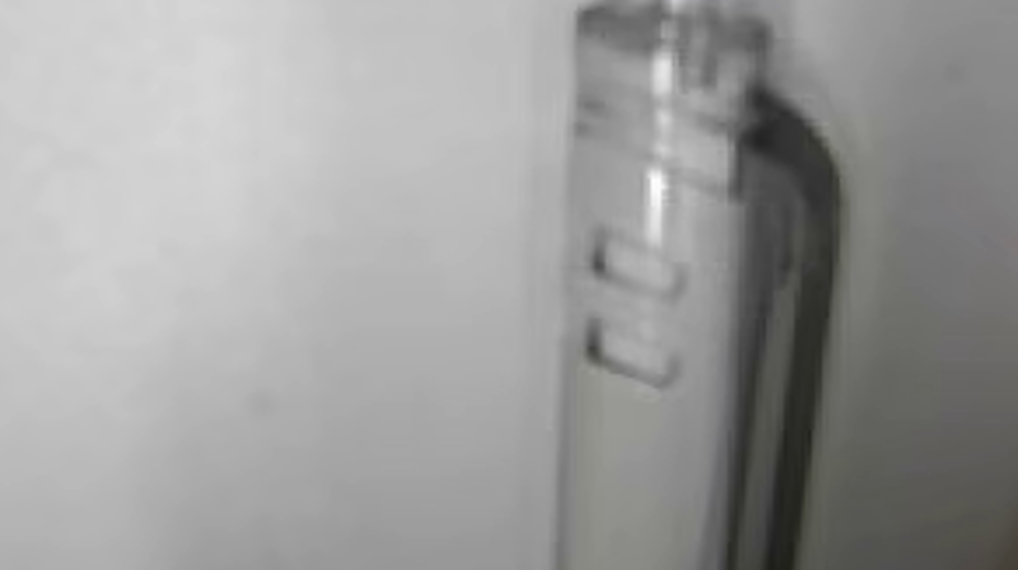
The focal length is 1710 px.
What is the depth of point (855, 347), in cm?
10.1
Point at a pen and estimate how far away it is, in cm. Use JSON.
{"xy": [701, 187], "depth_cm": 8.8}
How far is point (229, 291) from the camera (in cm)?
10.0
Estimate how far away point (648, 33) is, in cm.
8.9
